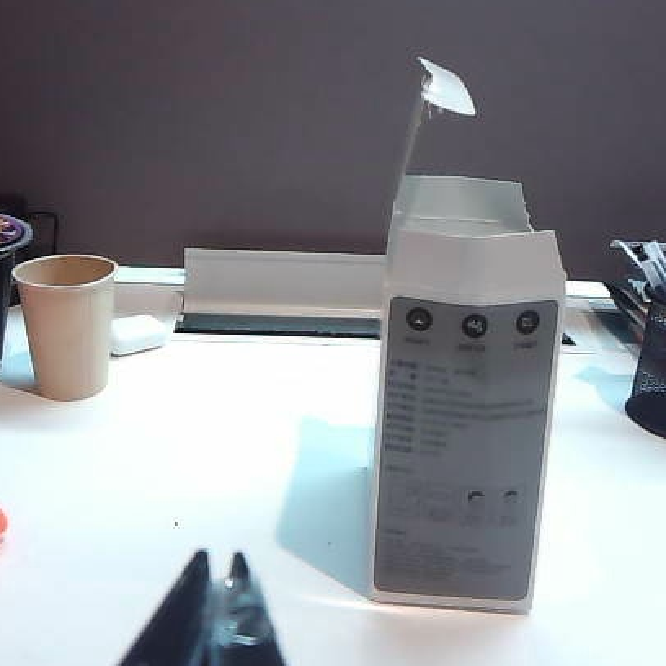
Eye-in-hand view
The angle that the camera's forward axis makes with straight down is 68 degrees.
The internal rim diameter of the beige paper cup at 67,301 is 0.065 m.
